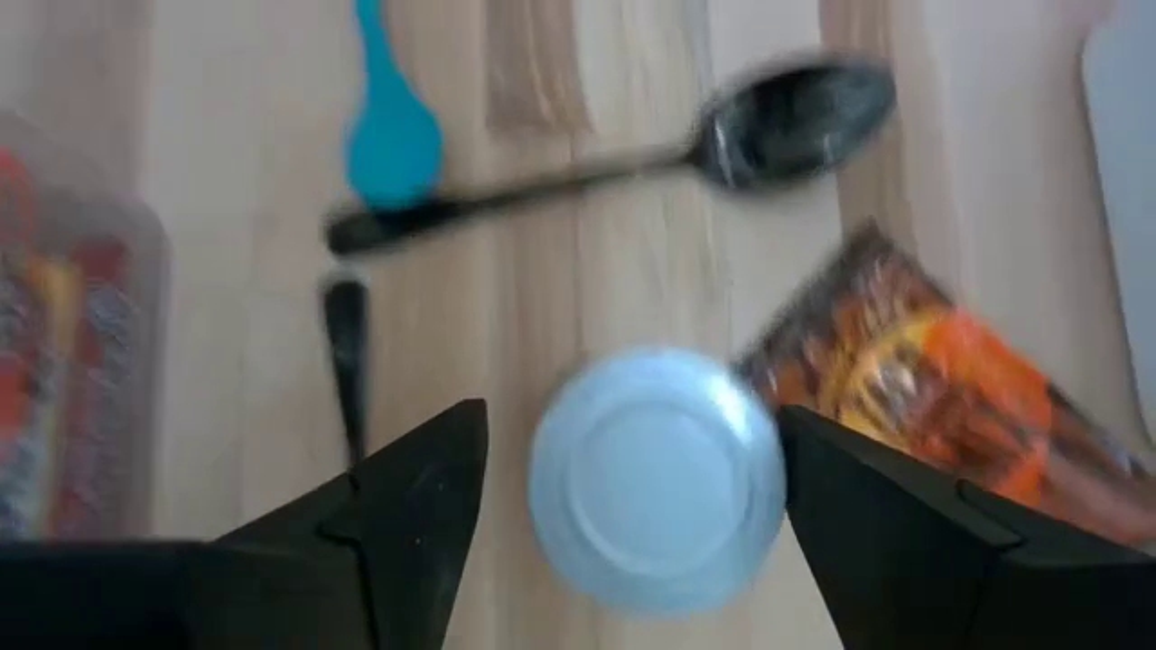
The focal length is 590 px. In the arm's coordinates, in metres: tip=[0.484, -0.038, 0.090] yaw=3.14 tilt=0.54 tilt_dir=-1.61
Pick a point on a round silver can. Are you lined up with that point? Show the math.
Round silver can: pixel (656, 477)
Going straight down, the gripper lands at: (636, 429)
Error right in the picture ≈ 0.002 m
Error up in the picture ≈ -0.008 m
Picture right, in the arm's axes = (cos(yaw), sin(yaw)) = (cos(3.14), sin(3.14)) = (-1.000, 0.002)
Picture up, in the arm's axes = (-sin(yaw), cos(yaw)) = (-0.002, -1.000)
Move = error right × picture right + error up × picture up = 0.002 × (-1.000, 0.002) + (-0.008) × (-0.002, -1.000) = (-0.002, 0.008) m
Target = tip + move = (0.484, -0.038) + (-0.002, 0.008) = (0.482, -0.030) m
Length of the move = √((-0.002)² + 0.008²) = 0.008 m
Lined up (within 0.02 m)? 0.008 < 0.02, so yes
